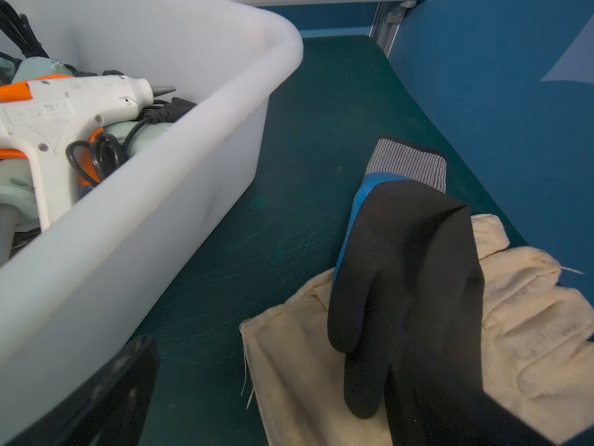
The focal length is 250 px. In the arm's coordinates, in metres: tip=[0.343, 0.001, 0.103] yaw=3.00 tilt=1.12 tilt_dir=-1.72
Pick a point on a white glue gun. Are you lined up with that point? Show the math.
White glue gun: pixel (49, 112)
Spot straight below the gripper: (267, 380)
Gap right in the image ≈ -0.140 m
Gap up in the image ≈ 0.120 m
Image right, in the arm's axes = (cos(yaw), sin(yaw)) = (cos(3.00), sin(3.00)) = (-0.990, 0.141)
Image up, in the arm's axes = (-sin(yaw), cos(yaw)) = (-0.141, -0.990)
Move = gap right × image right + gap up × image up = -0.140 × (-0.990, 0.141) + 0.120 × (-0.141, -0.990) = (0.122, -0.139) m
Target = tip + move = (0.343, 0.001) + (0.122, -0.139) = (0.465, -0.138) m
Distance to move = √(0.122² + (-0.139)²) = 0.185 m
Lined up (within 0.02 m)? 0.185 ≥ 0.02, so no
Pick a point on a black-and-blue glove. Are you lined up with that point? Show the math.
Black-and-blue glove: pixel (396, 239)
Spot straight below the gripper: (267, 380)
Gap right in the image ≈ 0.102 m
Gap up in the image ≈ 0.090 m
Image right, in the arm's axes = (cos(yaw), sin(yaw)) = (cos(3.00), sin(3.00)) = (-0.990, 0.141)
Image up, in the arm's axes = (-sin(yaw), cos(yaw)) = (-0.141, -0.990)
Move = gap right × image right + gap up × image up = 0.102 × (-0.990, 0.141) + 0.090 × (-0.141, -0.990) = (-0.114, -0.075) m
Target = tip + move = (0.343, 0.001) + (-0.114, -0.075) = (0.229, -0.074) m
Distance to move = √((-0.114)² + (-0.075)²) = 0.136 m
Lined up (within 0.02 m)? 0.136 ≥ 0.02, so no
